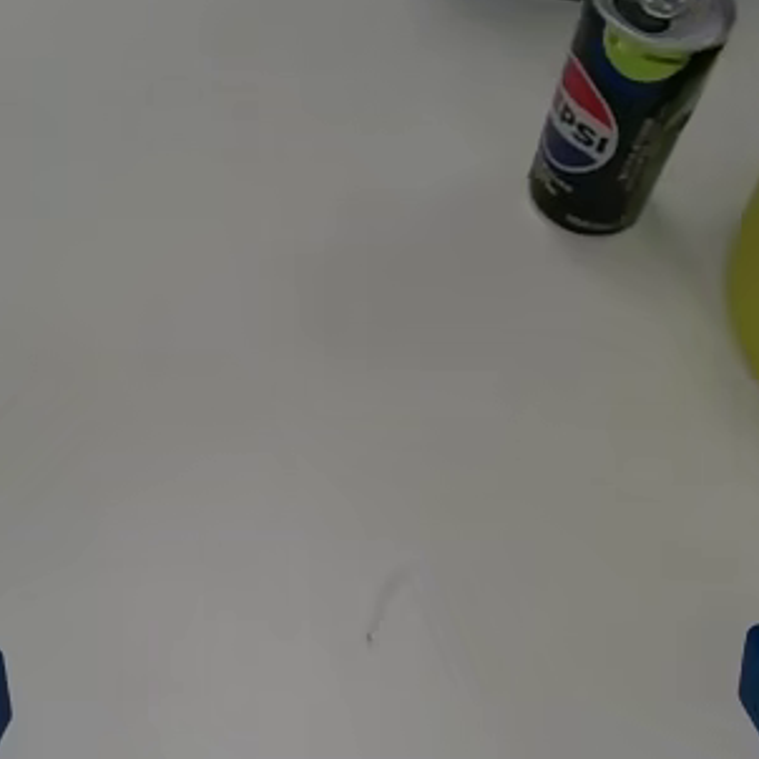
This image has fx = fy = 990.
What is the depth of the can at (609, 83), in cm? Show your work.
Real size ~ 4.8 cm
Edge pixels: (566, 63), (684, 120)
Size in the image = sqrt((684 - 566)**2 + (120 - 63)**2) = 131 px
Distance from the camera = focal length * real size / size in the image = 990 * 4.8 / 131 = 36.3 cm
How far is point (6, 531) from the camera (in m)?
0.314
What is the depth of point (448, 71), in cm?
46.1
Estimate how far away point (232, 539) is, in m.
0.325
